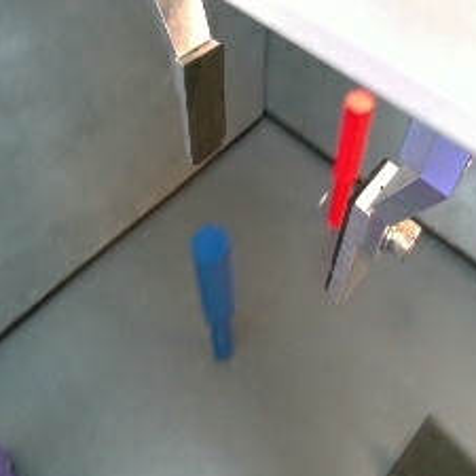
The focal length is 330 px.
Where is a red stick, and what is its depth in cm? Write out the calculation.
Position in the image: (360, 104)
Edge pixels: (337, 156), (360, 160)
Span in pixels = sqrt((360 - 337)^2 + (160 - 156)^2) = 23 px
Actual span ≈ 1.9 cm
Distance from the camera = focal length * actual span / span in pixels = 330 * 1.9 / 23 = 27.3 cm
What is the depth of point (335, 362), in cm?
26.5
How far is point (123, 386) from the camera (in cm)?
25.9
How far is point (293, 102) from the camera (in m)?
0.392
